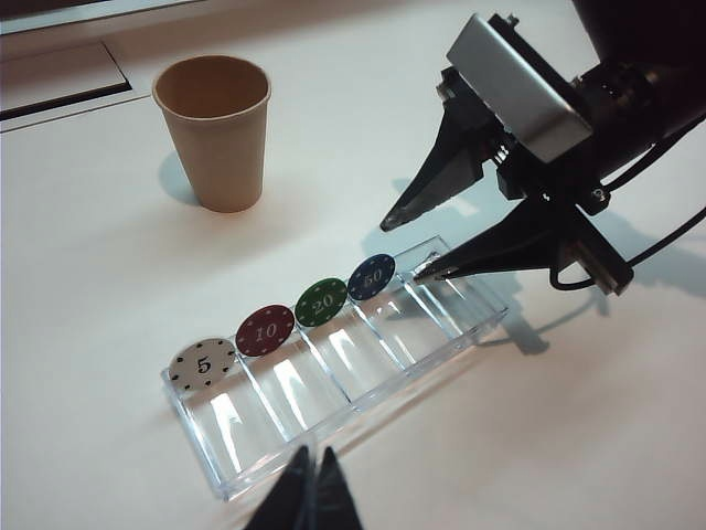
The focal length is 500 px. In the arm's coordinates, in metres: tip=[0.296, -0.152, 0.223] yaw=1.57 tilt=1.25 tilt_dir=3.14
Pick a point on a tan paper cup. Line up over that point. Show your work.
Tan paper cup: at (215, 126)
Going straight down, the gripper lands: below the image
Gap right in the image: about -0.084 m
Gap up in the image: about 0.237 m
Image right, in the arm's axes = (cos(yaw), sin(yaw)) = (cos(1.57), sin(1.57)) = (0.001, 1.000)
Image up, in the arm's axes = (-sin(yaw), cos(yaw)) = (-1.000, 0.001)
Move = gap right * image right + gap up * image up = -0.084 * (0.001, 1.000) + 0.237 * (-1.000, 0.001) = (-0.237, -0.084) m
Goal = tip + move = (0.296, -0.152) + (-0.237, -0.084) = (0.059, -0.236) m
Length of the move = sqrt((-0.237)^2 + (-0.084)^2) = 0.251 m
Lined up before the move (within 0.02 m)? 0.251 >= 0.02, so no
